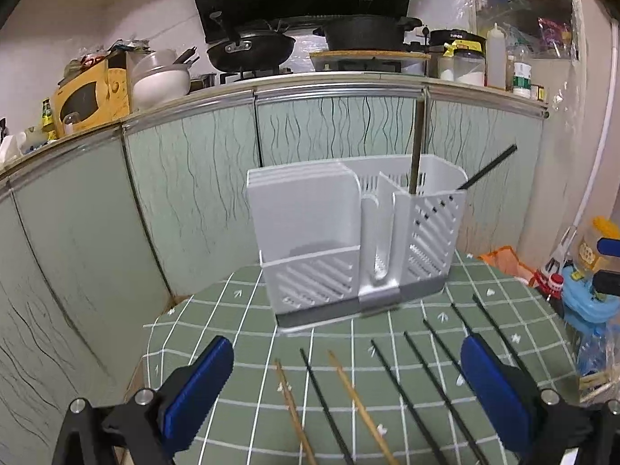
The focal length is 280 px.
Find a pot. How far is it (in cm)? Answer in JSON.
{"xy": [359, 31], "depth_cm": 66.4}
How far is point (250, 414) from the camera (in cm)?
23.4
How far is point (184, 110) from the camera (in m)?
0.57
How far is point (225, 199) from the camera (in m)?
0.73
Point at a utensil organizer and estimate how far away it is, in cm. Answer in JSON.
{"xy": [346, 244], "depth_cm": 29.0}
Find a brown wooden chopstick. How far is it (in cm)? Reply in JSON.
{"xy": [391, 459], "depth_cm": 19.5}
